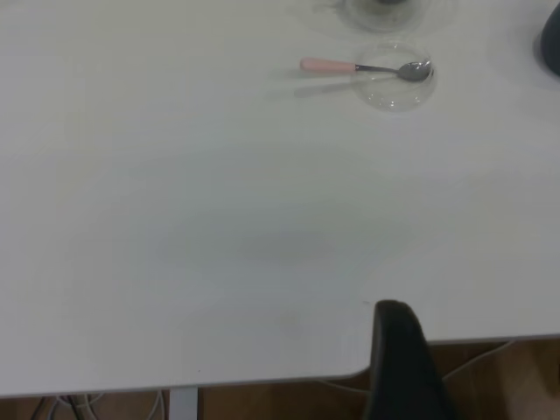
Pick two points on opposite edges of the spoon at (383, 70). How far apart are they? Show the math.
True size ≈ 14.1 cm
Opposite edges: (301, 69), (430, 71)
Apparent size = sqrt((430 - 301)^2 + (71 - 69)^2) = 129 px
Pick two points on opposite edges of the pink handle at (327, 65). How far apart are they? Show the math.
True size ≈ 5.9 cm
Opposite edges: (300, 63), (355, 69)
Apparent size = sqrt((355 - 300)^2 + (69 - 63)^2) = 55 px
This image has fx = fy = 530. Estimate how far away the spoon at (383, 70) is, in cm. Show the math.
Depth = focal length * true size / apparent size = 530 * 14.1 / 129 = 57.9 cm
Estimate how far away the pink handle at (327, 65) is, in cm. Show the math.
Depth = focal length * true size / apparent size = 530 * 5.9 / 55 = 56.9 cm
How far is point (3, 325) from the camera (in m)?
0.463
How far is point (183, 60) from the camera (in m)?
0.583
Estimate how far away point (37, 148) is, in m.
0.537
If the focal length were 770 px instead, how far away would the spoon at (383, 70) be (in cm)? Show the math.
Depth = focal length * true size / apparent size = 770 * 14.1 / 129 = 84.2 cm
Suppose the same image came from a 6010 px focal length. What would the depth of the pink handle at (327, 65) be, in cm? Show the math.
Depth = focal length * true size / apparent size = 6010 * 5.9 / 55 = 644.7 cm
